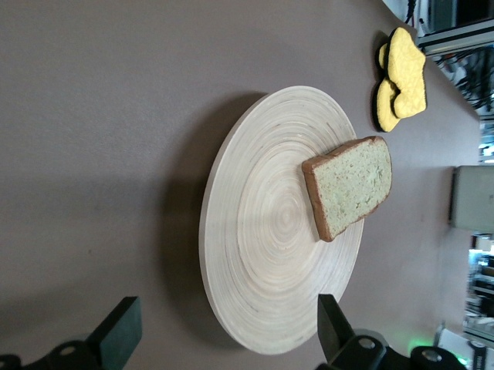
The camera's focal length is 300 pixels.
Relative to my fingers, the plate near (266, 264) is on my right.
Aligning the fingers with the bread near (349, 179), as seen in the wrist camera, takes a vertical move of 2.1 inches up.
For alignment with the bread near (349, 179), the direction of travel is right.
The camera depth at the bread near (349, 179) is 15.9 inches.
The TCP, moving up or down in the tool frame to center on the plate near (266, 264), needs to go 1.6 inches down.
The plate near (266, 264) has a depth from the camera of 13.6 inches.
